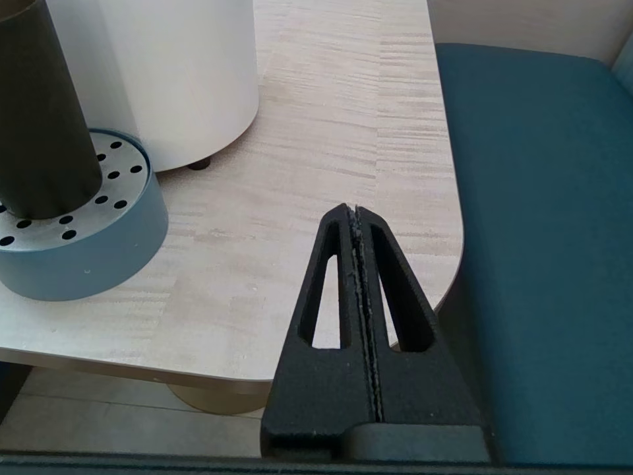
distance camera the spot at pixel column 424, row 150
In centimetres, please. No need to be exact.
37 cm.
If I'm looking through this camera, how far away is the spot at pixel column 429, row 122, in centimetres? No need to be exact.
40 cm.
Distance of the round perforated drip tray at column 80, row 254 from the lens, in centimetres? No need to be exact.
24 cm.
